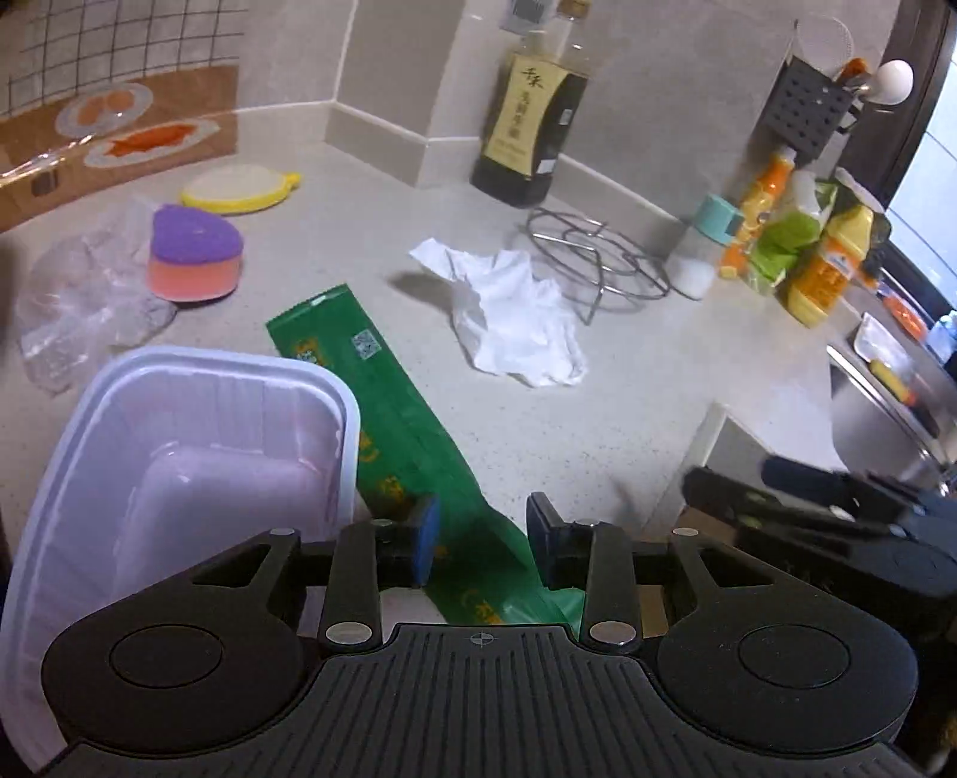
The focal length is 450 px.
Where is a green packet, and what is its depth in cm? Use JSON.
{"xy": [483, 571], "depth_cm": 17.0}
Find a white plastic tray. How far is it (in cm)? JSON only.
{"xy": [184, 452], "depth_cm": 17.8}
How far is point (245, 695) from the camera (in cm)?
4.3
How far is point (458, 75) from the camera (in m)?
0.388
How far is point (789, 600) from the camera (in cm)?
5.8
